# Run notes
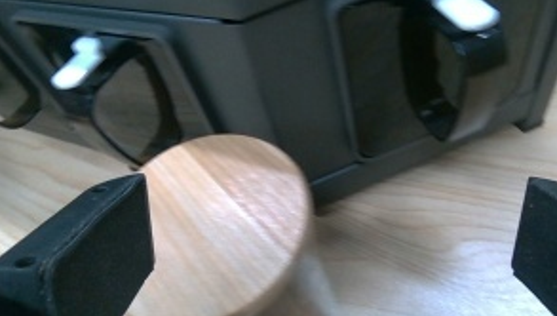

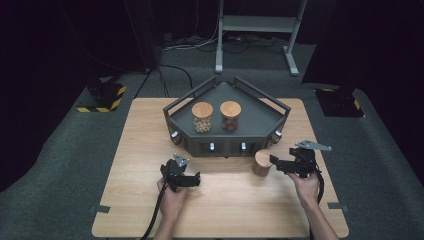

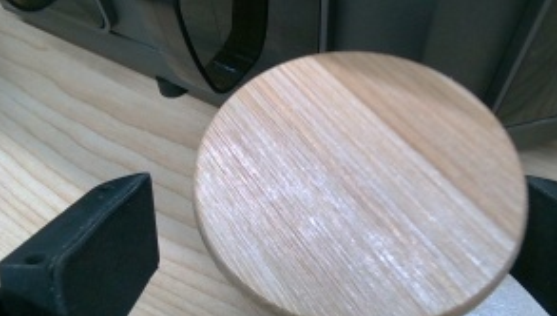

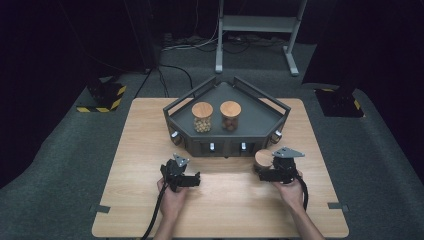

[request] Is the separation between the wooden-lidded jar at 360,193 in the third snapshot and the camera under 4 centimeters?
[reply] nope
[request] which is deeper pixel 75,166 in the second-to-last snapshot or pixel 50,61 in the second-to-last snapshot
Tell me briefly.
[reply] Farther: pixel 50,61 in the second-to-last snapshot
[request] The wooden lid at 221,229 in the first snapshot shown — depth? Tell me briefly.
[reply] Looks like 11.7 centimeters.
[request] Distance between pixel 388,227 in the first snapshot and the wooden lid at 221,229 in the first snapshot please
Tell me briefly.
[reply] Best guess: 10.4 centimeters.
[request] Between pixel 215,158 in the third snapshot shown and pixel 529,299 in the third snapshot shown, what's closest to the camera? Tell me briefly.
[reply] That's pixel 215,158 in the third snapshot shown.
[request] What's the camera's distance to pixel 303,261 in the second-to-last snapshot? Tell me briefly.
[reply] Estimated at 7.0 centimeters.
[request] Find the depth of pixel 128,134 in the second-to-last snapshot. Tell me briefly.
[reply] It's 19.8 centimeters away.
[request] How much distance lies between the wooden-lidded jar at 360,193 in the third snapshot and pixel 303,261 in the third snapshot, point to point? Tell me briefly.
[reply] About 1.7 centimeters.
